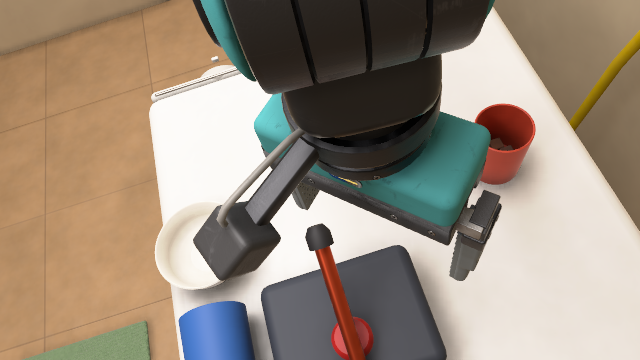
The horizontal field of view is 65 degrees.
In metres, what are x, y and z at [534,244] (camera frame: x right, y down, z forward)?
(0.264, 0.079, 0.615)

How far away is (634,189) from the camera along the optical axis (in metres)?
1.202

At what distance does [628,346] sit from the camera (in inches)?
21.56

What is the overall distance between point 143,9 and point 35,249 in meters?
1.138

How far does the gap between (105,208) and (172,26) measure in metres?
0.862

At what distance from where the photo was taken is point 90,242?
1.717 meters

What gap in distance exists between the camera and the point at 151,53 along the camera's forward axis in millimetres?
2097

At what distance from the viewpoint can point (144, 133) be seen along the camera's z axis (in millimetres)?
1903

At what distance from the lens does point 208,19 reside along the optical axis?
14.1 cm

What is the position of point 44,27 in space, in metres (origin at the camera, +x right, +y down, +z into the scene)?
(-1.203, -0.666, 2.181)

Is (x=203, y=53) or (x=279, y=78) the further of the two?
(x=203, y=53)

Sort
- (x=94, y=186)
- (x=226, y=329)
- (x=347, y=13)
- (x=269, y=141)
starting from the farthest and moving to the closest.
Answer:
(x=94, y=186)
(x=226, y=329)
(x=269, y=141)
(x=347, y=13)

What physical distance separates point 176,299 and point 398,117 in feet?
1.793

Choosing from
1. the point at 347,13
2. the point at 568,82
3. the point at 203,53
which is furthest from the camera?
the point at 203,53

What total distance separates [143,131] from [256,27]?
190.5cm

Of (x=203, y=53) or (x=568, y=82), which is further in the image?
(x=203, y=53)

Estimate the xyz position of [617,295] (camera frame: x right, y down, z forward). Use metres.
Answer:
(0.342, 0.133, 0.573)

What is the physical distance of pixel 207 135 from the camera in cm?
77.2

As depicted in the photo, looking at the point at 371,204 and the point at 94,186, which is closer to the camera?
the point at 371,204

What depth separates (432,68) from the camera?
0.184 meters

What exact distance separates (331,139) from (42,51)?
2412mm

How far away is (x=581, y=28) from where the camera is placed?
3.959 feet

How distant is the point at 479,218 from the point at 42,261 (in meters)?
1.809
